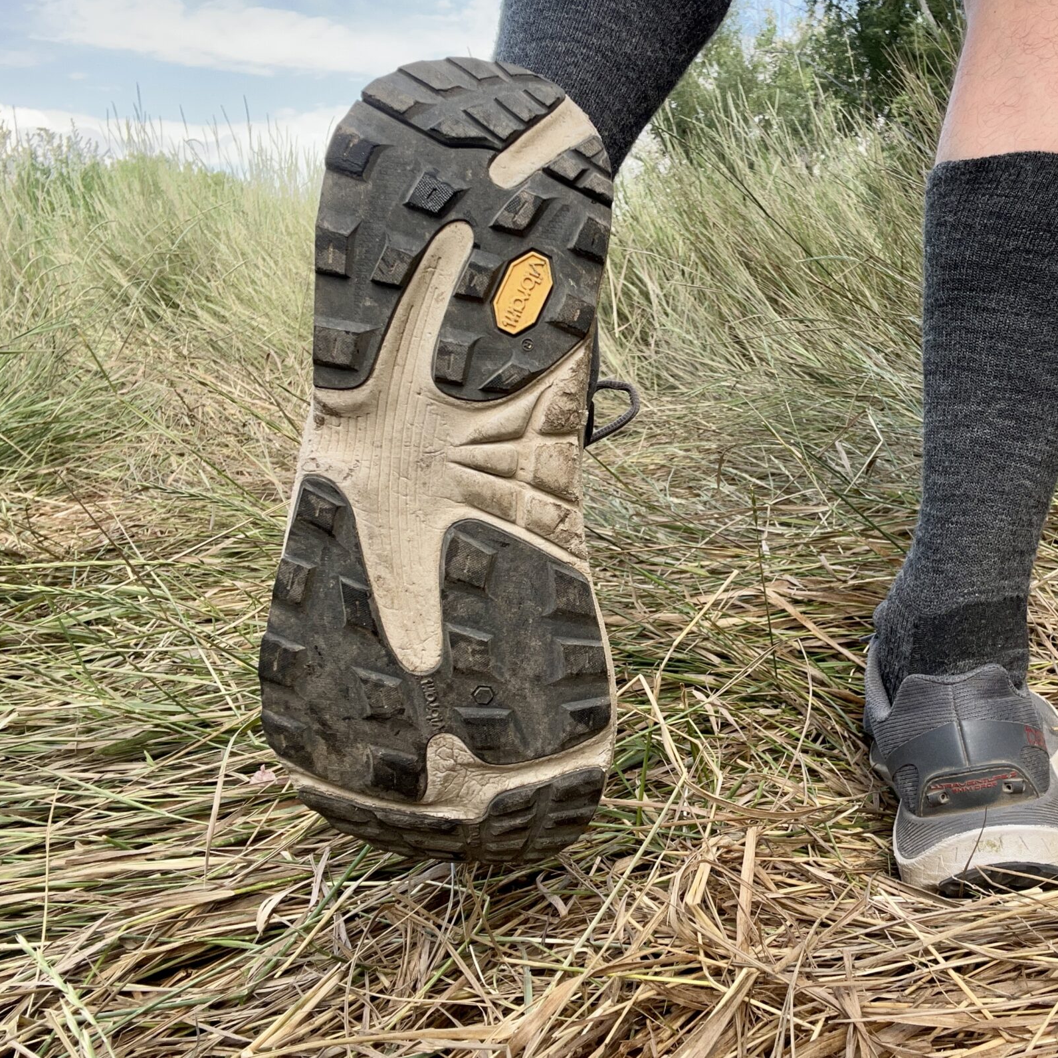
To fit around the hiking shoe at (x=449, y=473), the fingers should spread 4.0 inches.
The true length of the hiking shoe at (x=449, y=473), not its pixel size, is 11.5 inches.
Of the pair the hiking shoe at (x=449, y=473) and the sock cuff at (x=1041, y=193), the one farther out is the sock cuff.
